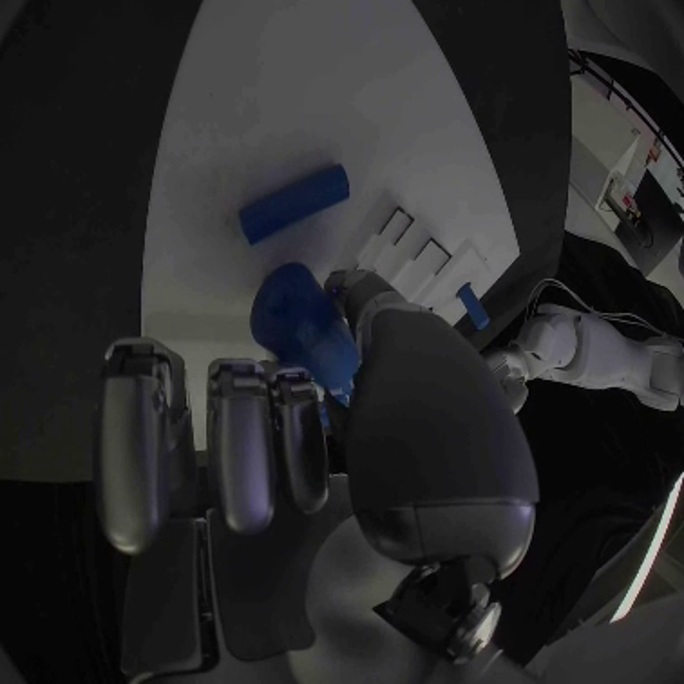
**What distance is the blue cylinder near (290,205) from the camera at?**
Roughly 0.10 m

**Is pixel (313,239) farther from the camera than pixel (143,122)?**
Yes

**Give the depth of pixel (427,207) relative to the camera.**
Roughly 0.15 m

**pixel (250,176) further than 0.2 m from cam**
No

